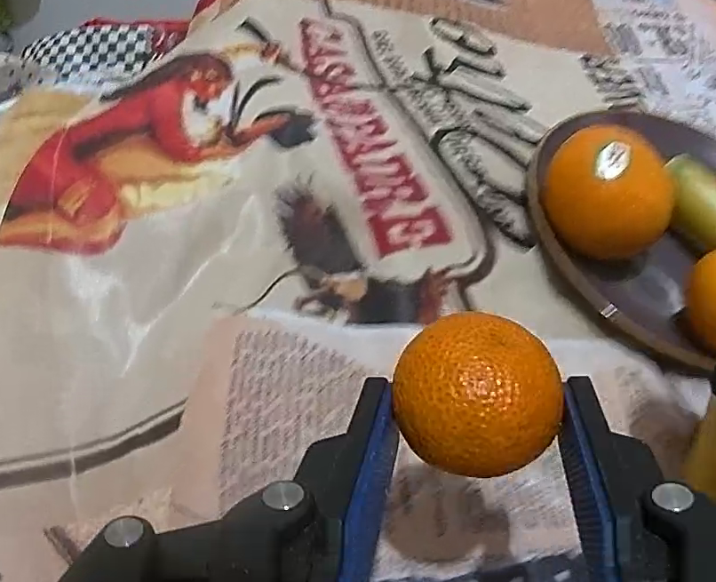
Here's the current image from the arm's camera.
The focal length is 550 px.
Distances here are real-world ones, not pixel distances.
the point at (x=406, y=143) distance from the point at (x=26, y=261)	22 cm
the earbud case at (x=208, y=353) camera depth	no earbud case in this image
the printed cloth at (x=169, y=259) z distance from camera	24 cm
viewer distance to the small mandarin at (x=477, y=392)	10 cm
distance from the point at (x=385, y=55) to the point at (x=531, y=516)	34 cm
